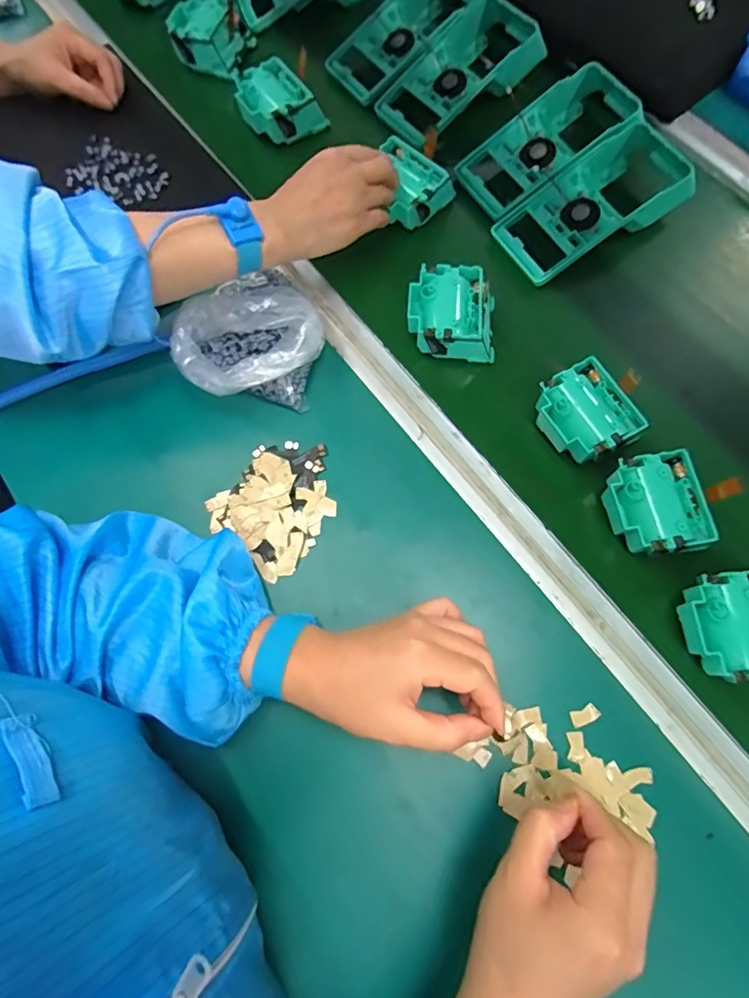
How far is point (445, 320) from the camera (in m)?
0.435
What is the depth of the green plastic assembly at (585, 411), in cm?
42.1
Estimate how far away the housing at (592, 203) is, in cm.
48.8
